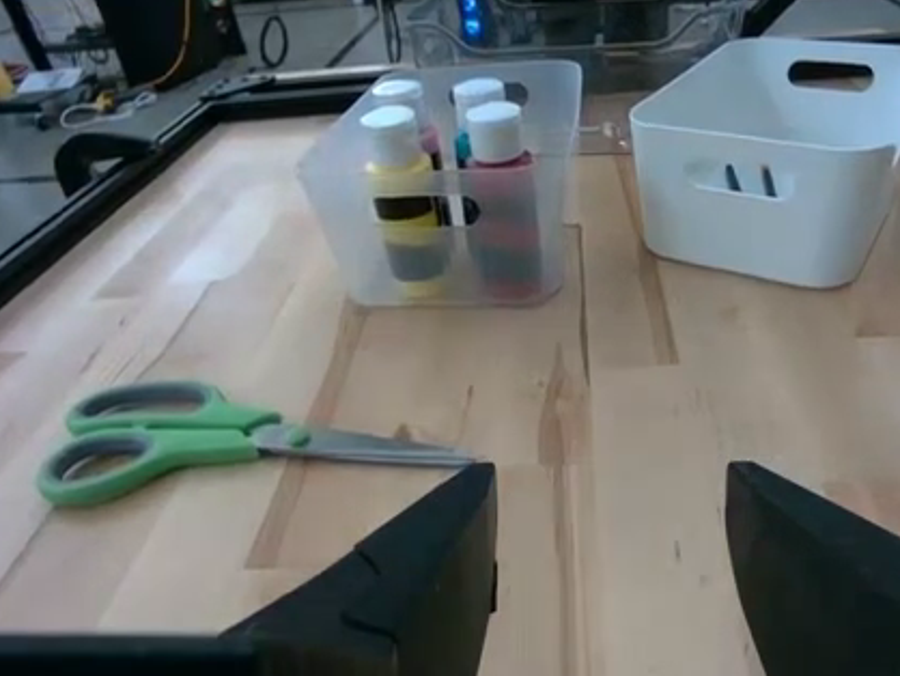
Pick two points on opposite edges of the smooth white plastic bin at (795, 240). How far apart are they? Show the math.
Actual size: about 12.8 cm
Opposite edges: (635, 150), (893, 169)
Size in pixels = sqrt((893 - 635)^2 + (169 - 150)^2) = 259 px
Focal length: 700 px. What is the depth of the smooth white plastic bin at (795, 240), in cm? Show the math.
Depth = focal length * actual size / size in pixels = 700 * 12.8 / 259 = 34.6 cm
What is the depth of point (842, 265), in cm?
36.2
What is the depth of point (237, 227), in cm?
49.8
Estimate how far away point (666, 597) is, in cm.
23.5
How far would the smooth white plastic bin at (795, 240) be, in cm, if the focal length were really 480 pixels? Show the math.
Depth = focal length * actual size / size in pixels = 480 * 12.8 / 259 = 23.7 cm
